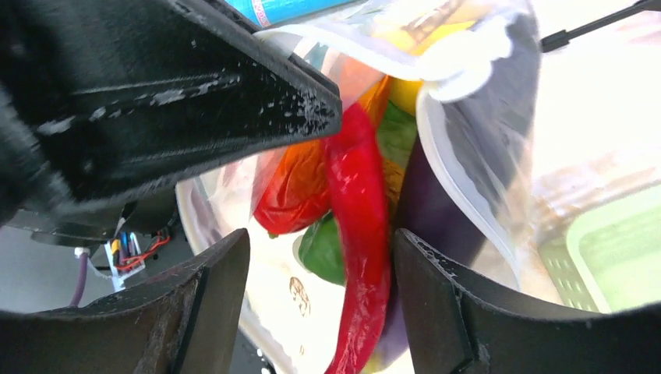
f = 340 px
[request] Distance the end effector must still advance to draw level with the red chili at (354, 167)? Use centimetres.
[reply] 1.1
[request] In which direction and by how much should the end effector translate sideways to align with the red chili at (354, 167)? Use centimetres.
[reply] right 1.3
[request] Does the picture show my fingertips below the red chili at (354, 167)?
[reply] yes
